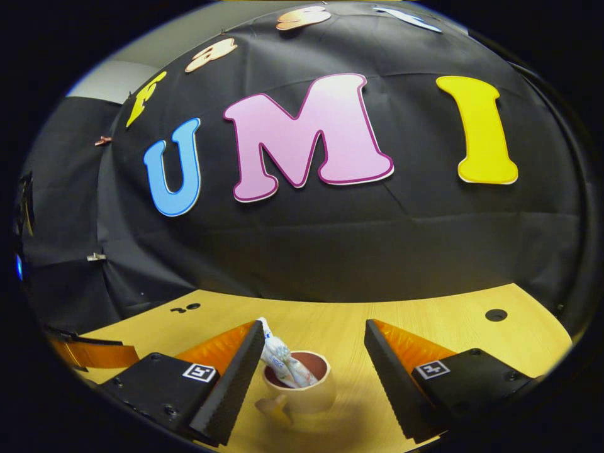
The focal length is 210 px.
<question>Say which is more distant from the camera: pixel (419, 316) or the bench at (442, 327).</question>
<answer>Pixel (419, 316).</answer>
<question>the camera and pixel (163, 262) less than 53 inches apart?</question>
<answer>Yes.</answer>
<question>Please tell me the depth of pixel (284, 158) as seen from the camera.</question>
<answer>Around 15.3 inches.</answer>
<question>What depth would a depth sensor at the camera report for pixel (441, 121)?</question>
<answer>Around 11.0 inches.</answer>
